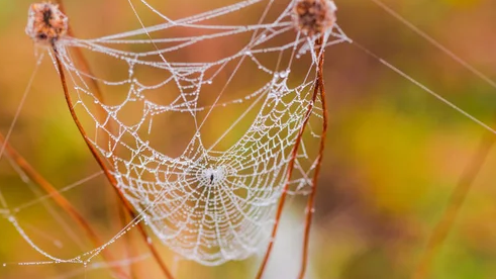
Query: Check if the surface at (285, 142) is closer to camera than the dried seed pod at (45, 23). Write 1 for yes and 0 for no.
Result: 0
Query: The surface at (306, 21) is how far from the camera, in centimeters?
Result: 25.8 cm
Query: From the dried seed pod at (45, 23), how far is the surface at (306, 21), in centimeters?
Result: 8.3 cm
